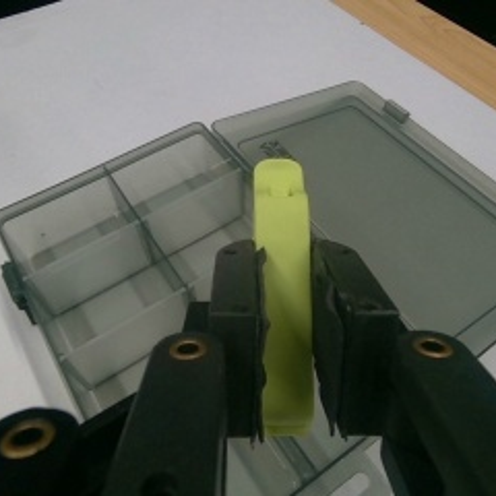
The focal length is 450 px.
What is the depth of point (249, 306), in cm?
7.3
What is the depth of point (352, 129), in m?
0.310
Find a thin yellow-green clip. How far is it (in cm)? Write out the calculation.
Location: (284, 288)
Edge pixels: (278, 159), (290, 434)
Span in the image = √((290 - 278)² + (434 - 159)²) = 275 px
Physical span ≈ 5.6 cm
Depth = focal length × physical span / span in the image = 450 × 5.6 / 275 = 9.2 cm
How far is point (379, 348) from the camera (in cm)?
7.4
